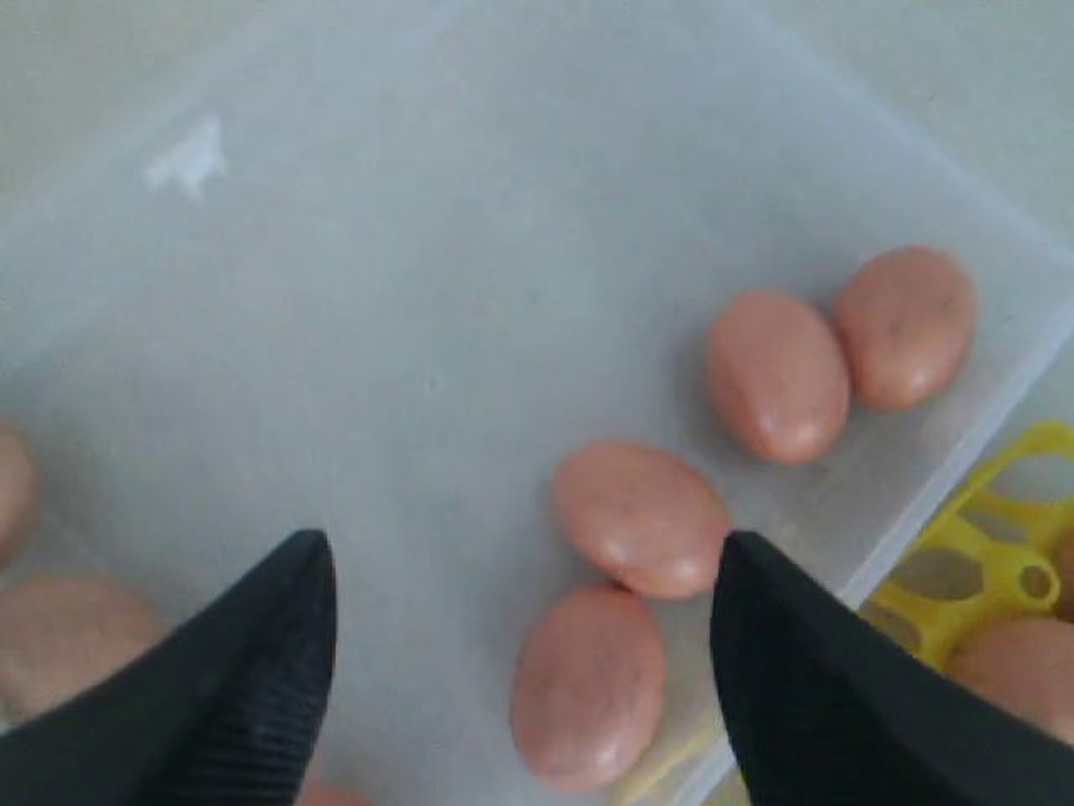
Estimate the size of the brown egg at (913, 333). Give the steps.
Physical size ≈ 4.6 cm
Edge pixels: (889, 252), (932, 396)
Apparent size = √((932 − 889)² + (396 − 252)²) = 150 px
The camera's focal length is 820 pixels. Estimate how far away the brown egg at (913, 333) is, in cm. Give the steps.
Distance = focal length × physical size / apparent size = 820 × 4.6 / 150 = 25.1 cm
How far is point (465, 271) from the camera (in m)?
0.287
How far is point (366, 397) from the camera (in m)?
0.274
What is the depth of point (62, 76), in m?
0.288
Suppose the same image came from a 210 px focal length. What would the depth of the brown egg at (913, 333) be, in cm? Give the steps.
Distance = focal length × physical size / apparent size = 210 × 4.6 / 150 = 6.4 cm
